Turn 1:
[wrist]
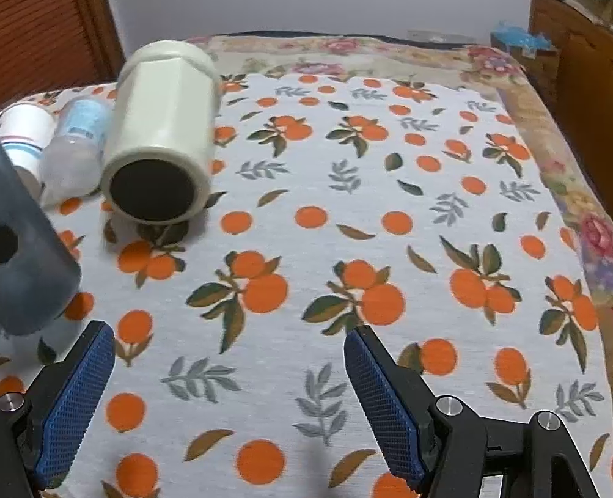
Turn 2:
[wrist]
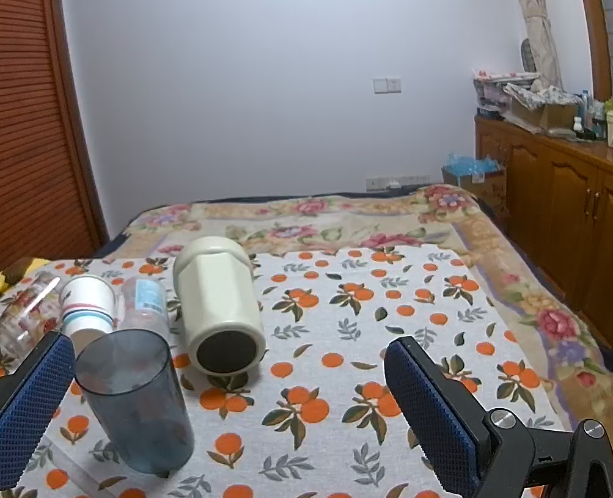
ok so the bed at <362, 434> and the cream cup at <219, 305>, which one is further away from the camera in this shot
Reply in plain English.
The cream cup is farther.
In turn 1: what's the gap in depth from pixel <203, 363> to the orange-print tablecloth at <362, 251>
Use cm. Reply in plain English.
About 4.9 cm further away.
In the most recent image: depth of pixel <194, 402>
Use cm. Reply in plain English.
It's 30.2 cm away.
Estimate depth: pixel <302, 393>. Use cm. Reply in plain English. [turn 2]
Approximately 31.4 cm.
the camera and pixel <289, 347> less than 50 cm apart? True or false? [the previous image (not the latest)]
True.
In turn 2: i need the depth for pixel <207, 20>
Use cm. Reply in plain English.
Its depth is about 189.5 cm.
